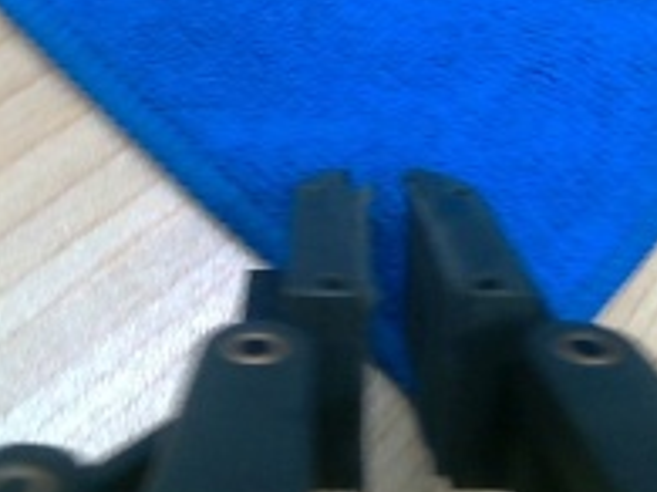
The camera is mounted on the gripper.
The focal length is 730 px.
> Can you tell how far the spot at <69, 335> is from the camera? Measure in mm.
Around 107 millimeters
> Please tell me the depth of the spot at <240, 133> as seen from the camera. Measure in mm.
Around 122 millimeters
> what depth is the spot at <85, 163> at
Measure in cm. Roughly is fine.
Around 12 centimeters
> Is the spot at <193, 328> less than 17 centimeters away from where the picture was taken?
Yes
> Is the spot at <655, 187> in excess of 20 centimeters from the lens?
No
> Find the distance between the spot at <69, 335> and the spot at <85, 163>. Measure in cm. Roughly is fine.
Around 3 centimeters
